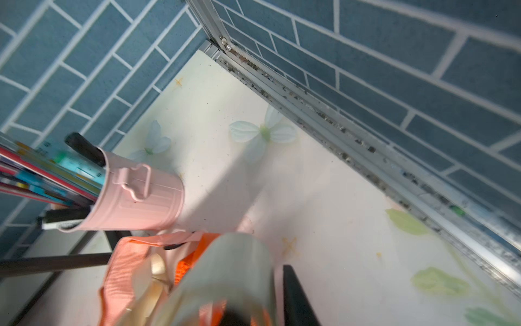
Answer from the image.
<question>If we only count the gripper's forward direction, how far is the pink pencil cup at (142,195) from the fingertips?</question>
<answer>approx. 13.1cm</answer>
<question>To get my fingers lined up with the pink pencil cup at (142,195), which way and how far do I move sideways?</question>
<answer>left by 15.7cm</answer>
